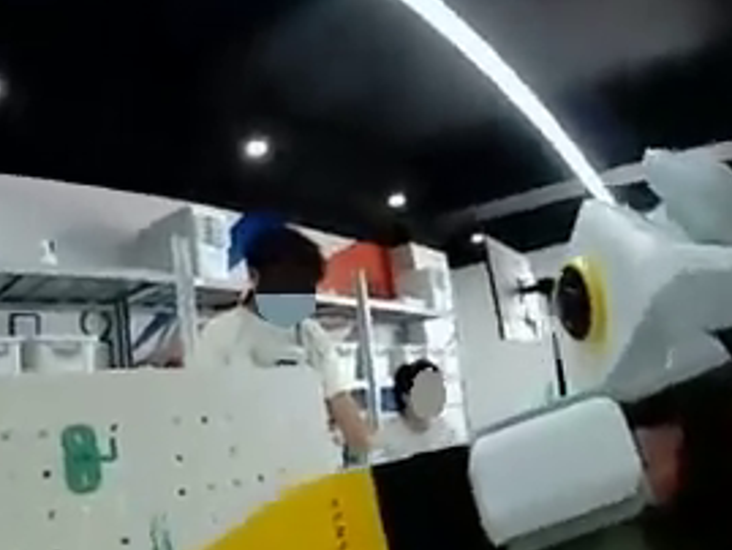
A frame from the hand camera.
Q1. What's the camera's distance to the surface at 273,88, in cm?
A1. 321.7 cm.

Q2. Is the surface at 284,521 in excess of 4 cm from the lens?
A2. Yes.

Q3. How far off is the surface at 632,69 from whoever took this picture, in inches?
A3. 138.0 in.

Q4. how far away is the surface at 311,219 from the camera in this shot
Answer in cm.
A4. 482.8 cm.

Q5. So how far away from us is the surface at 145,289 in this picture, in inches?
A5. 112.7 in.

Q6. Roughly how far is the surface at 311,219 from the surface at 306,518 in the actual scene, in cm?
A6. 477.1 cm.

